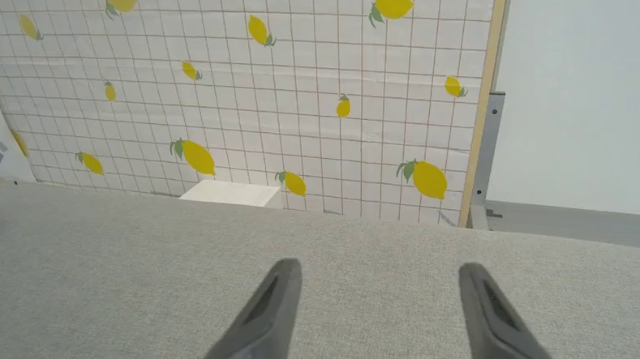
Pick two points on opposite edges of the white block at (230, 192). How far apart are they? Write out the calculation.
Physical size ≈ 23.3 cm
Edge pixels: (191, 189), (280, 197)
Apparent size = √((280 − 191)² + (197 − 189)²) = 89 px
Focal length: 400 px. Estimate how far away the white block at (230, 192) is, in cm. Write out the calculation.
Distance from the camera = focal length × physical size / apparent size = 400 × 23.3 / 89 = 104.7 cm
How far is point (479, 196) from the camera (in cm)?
106.0
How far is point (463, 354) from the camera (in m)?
0.28
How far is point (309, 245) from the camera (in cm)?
40.2
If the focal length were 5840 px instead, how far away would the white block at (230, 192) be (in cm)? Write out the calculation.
Distance from the camera = focal length × physical size / apparent size = 5840 × 23.3 / 89 = 1528.9 cm
